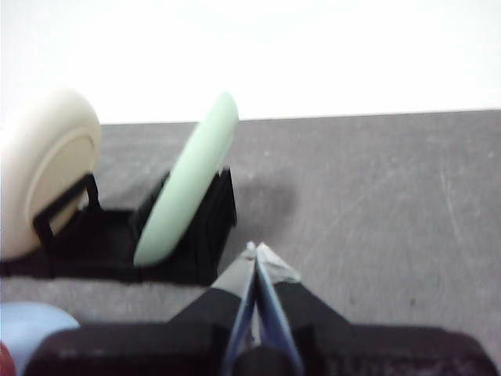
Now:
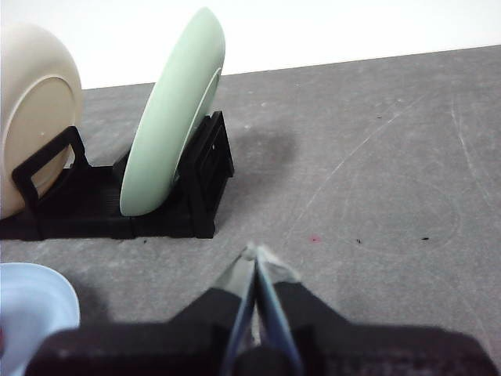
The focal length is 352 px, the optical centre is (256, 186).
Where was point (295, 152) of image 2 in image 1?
[295, 205]
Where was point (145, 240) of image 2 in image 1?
[151, 286]
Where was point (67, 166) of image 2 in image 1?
[80, 208]
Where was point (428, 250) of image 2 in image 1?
[415, 312]
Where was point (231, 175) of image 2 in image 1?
[234, 225]
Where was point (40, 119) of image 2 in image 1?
[63, 168]
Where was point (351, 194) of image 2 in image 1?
[346, 253]
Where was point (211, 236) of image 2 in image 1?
hidden
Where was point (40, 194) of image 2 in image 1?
[54, 235]
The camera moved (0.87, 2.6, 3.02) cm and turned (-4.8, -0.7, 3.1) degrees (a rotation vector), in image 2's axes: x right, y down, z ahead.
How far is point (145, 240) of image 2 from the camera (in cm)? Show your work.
Match in image 1: (151, 286)
Lens distortion: small
With the camera's turn undone = (151, 286) rotated by (4.8, 0.7, -3.1) degrees = (162, 260)
Disparity in y = 260 − 240 = 20 px
Pixels from centre = 260 − 186 = 74 px
Depth = (focal length × move down − pixels from centre × move ahead) ÷ disparity = (352 × 2.6 − 74 × 3.02) ÷ 20 = (915.2 − 223.48) ÷ 20 = 691.72 ÷ 20 = 34.6 cm
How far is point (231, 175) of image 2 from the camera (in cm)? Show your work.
Match in image 1: (234, 225)
Lens distortion: small
With the camera's turn undone = (234, 225) rotated by (4.8, 0.7, -3.1) degrees = (240, 196)
Disparity in y = 196 − 175 = 21 px
Pixels from centre = 196 − 186 = 10 px
Depth = (focal length × move down − pixels from centre × move ahead) ÷ disparity = (352 × 2.6 − 10 × 3.02) ÷ 21 = (915.2 − 30.2) ÷ 21 = 885 ÷ 21 = 42.1 cm
